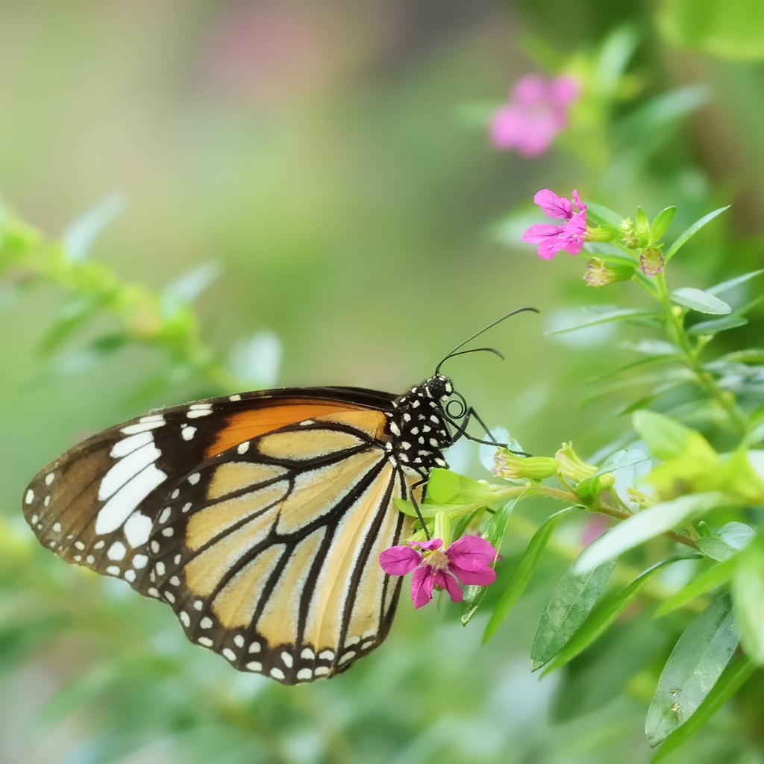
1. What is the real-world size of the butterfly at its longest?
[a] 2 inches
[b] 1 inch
[a]
